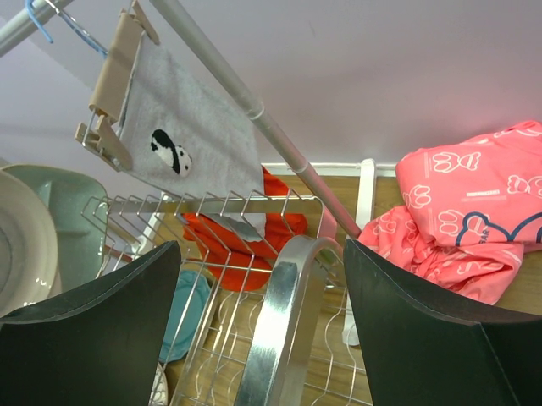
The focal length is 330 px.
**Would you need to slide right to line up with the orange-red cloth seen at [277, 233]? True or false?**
true

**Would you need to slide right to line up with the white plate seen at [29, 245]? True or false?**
false

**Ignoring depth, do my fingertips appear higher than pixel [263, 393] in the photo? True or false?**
True.

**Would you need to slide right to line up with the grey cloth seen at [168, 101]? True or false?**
false

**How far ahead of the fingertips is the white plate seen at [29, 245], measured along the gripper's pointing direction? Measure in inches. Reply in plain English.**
Around 4.5 inches forward.

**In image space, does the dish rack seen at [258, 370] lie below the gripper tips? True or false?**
True.

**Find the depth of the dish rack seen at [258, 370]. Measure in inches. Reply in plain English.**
Approximately 6.6 inches.

